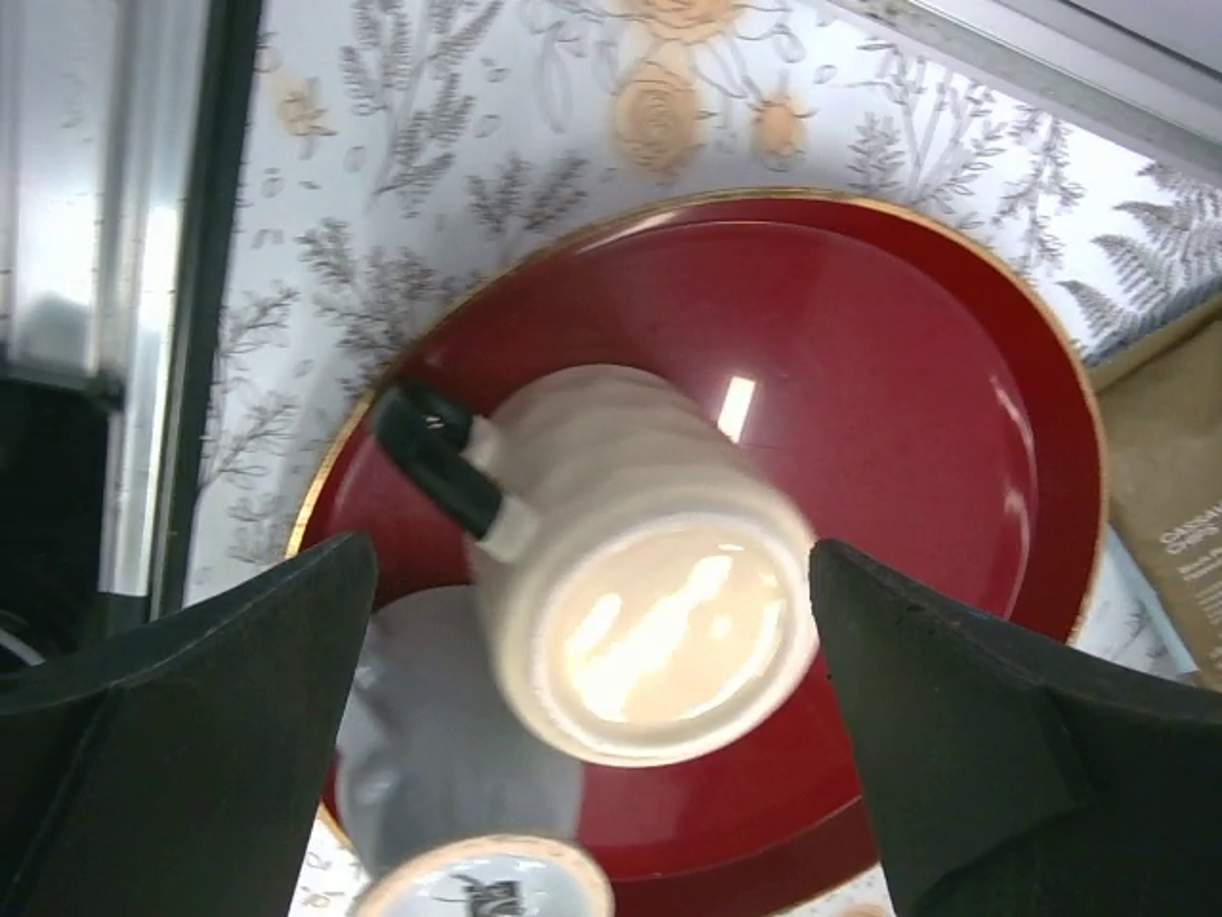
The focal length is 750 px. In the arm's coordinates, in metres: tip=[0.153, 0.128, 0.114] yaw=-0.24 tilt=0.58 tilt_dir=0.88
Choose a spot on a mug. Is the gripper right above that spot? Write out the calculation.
Mug: at (638, 554)
Where the gripper would land: (575, 531)
Error right in the picture ≈ 0.013 m
Error up in the picture ≈ -0.006 m
Picture right, in the arm's axes = (cos(yaw), sin(yaw)) = (cos(-0.24), sin(-0.24)) = (0.971, -0.238)
Picture up, in the arm's axes = (-sin(yaw), cos(yaw)) = (0.238, 0.971)
Move = error right · picture right + error up · picture up = 0.013 · (0.971, -0.238) + (-0.006) · (0.238, 0.971) = (0.011, -0.009) m
Goal = tip + move = (0.153, 0.128) + (0.011, -0.009) = (0.164, 0.119) m
Length of the move = √(0.011² + (-0.009)²) = 0.014 m
Lined up (within 0.02 m)? 0.014 < 0.02, so yes
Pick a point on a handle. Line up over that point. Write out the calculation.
Handle: at (434, 440)
Where the gripper would land: (575, 531)
Error right in the picture ≈ -0.026 m
Error up in the picture ≈ 0.011 m
Picture right, in the arm's axes = (cos(yaw), sin(yaw)) = (cos(-0.24), sin(-0.24)) = (0.971, -0.238)
Picture up, in the arm's axes = (-sin(yaw), cos(yaw)) = (0.238, 0.971)
Move = error right · picture right + error up · picture up = -0.026 · (0.971, -0.238) + 0.011 · (0.238, 0.971) = (-0.023, 0.017) m
Goal = tip + move = (0.153, 0.128) + (-0.023, 0.017) = (0.130, 0.145) m
Length of the move = √((-0.023)² + 0.017²) = 0.029 m
Lined up to begin with (within 0.02 m)? 0.029 ≥ 0.02, so no
